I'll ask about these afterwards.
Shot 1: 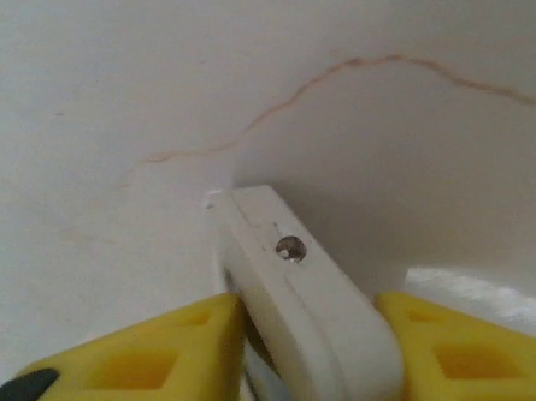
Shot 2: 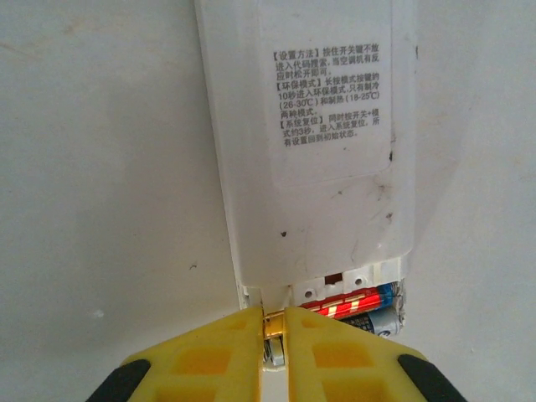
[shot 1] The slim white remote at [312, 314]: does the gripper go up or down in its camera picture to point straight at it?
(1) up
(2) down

1

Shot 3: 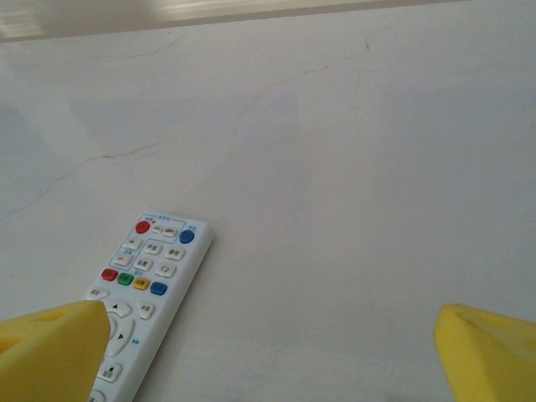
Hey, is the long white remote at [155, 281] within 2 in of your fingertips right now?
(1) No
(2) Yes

1

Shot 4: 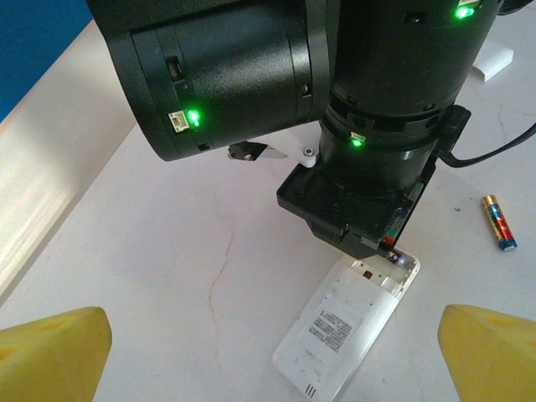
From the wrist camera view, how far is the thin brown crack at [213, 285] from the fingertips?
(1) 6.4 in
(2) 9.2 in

2

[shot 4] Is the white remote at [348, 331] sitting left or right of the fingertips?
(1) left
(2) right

2

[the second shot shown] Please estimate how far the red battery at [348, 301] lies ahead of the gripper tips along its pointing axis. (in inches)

0.2 in

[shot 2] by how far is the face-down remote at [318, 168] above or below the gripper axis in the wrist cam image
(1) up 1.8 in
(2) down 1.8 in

1

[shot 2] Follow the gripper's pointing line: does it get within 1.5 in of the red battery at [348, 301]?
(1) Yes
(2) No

1

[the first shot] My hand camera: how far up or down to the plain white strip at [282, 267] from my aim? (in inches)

up 0.7 in

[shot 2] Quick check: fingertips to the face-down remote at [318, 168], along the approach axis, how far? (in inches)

0.2 in

